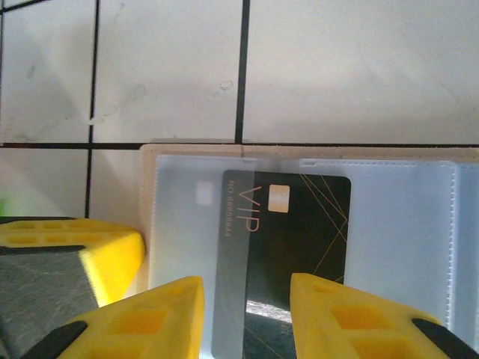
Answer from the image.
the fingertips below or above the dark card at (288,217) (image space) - Below.
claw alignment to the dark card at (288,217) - Right by 1.8 centimetres, then up by 0.6 centimetres.
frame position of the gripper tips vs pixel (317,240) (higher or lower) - Lower.
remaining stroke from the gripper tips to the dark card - 3.4 centimetres.
